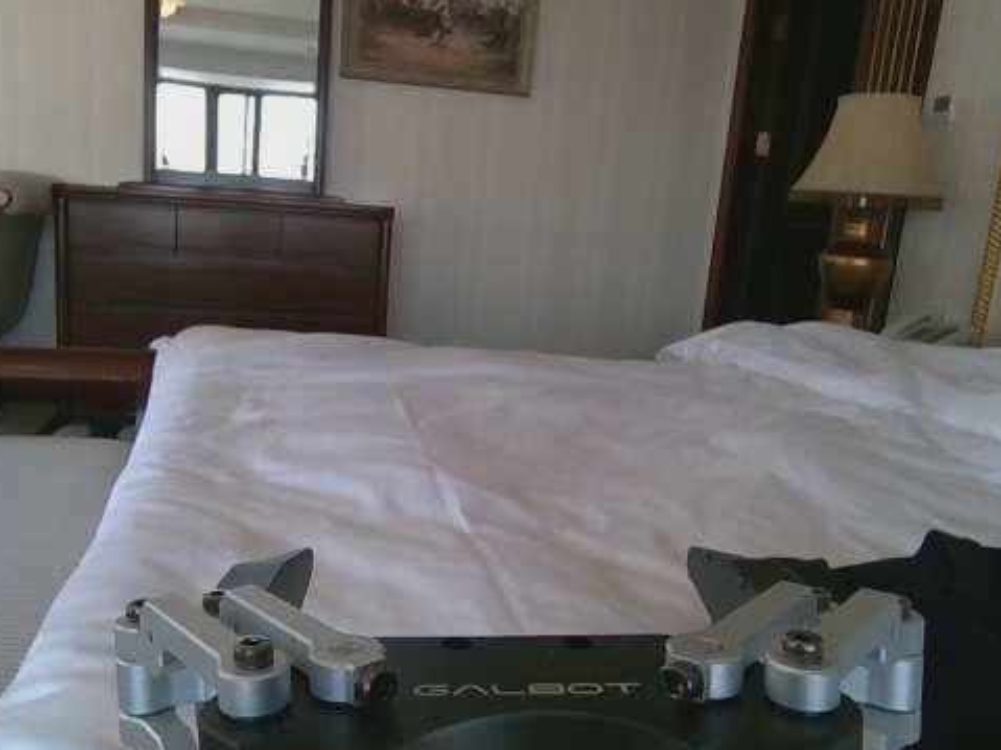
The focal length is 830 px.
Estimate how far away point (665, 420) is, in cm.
108.9
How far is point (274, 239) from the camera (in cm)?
287.0
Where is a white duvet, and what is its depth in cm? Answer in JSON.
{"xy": [475, 491], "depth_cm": 74.9}
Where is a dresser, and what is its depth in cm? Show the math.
Position in the image: (153, 260)
Edge pixels: (57, 265), (387, 265)
Apparent size = 387 − 57 = 330 px
Real size ≈ 111.3 cm
Distance = focal length × real size ÷ apparent size = 830 × 111.3 ÷ 330 = 279.9 cm
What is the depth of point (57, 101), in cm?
305.8
